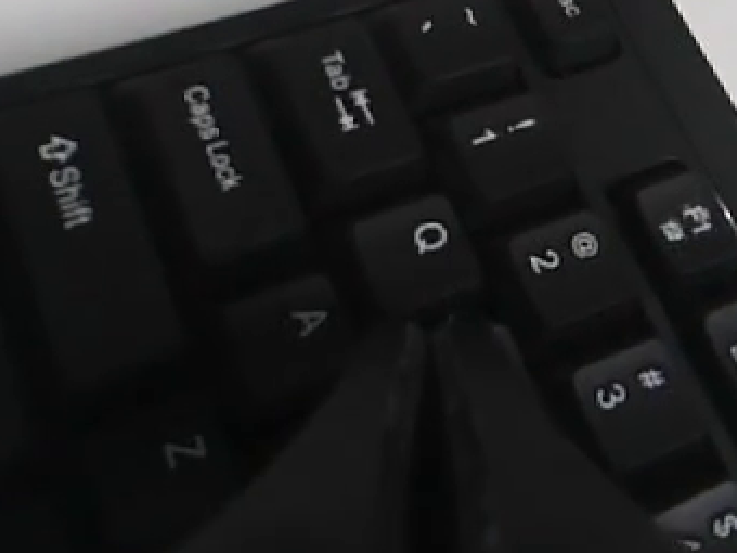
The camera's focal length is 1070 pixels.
Q: How far away from the viewer does pixel x=120, y=417 sit, in centimeters? A rough figure will do. Don't use digits.
A: Thirteen centimetres.
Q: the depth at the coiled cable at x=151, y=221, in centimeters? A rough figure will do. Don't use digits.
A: No coiled cable in this image.
Q: Locate a key with one point.
A: x=308, y=319
